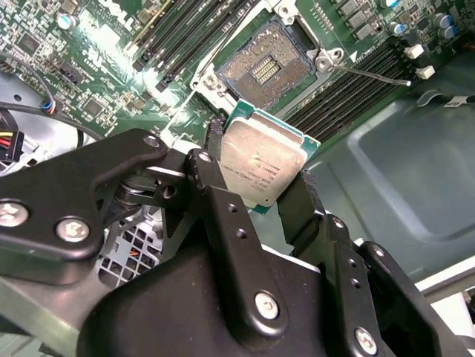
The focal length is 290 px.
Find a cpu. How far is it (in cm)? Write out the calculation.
Pixel: (261, 158)
Opposite edges: (222, 139), (293, 179)
Span in pixels = √((293 - 222)² + (179 - 139)²) = 81 px
True span ≈ 4.2 cm
Distance = focal length · true span / span in pixels = 290 · 4.2 / 81 = 15.0 cm
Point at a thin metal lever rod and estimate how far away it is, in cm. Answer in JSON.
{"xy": [371, 74], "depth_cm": 22.2}
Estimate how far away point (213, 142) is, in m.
0.132
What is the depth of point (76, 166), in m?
0.077
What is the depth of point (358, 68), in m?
0.225
